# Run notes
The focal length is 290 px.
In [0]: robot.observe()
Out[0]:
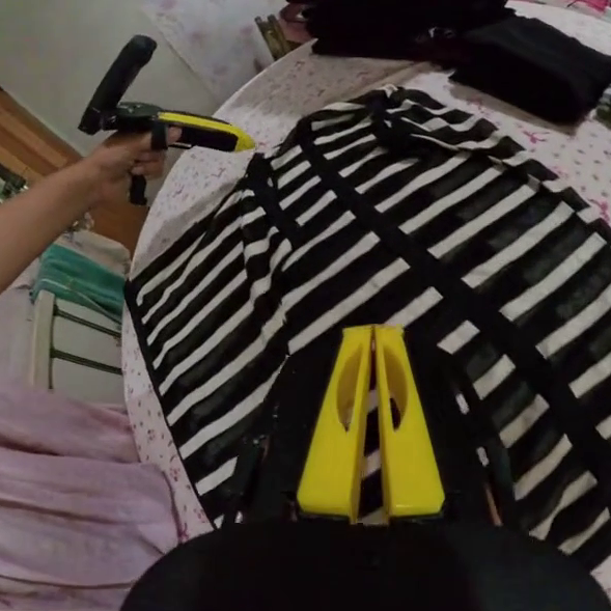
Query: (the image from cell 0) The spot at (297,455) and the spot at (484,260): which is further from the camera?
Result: the spot at (484,260)
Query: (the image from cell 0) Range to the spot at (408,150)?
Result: 0.25 m
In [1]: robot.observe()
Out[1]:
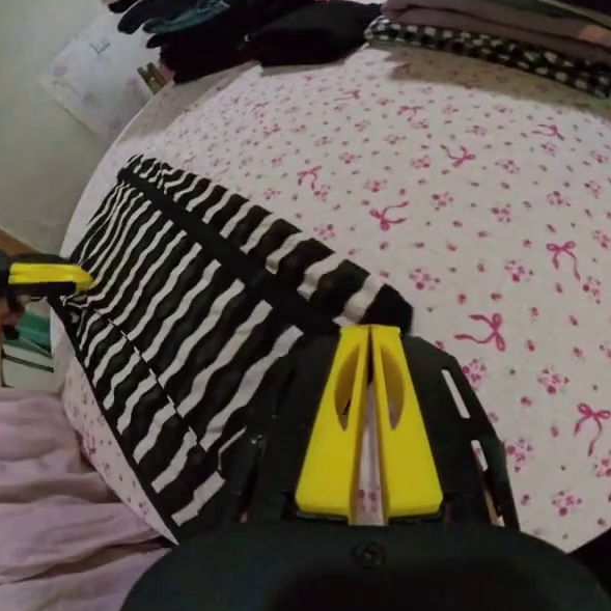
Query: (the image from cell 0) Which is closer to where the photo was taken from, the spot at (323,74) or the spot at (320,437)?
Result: the spot at (320,437)
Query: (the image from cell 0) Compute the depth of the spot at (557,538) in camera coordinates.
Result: 0.09 m
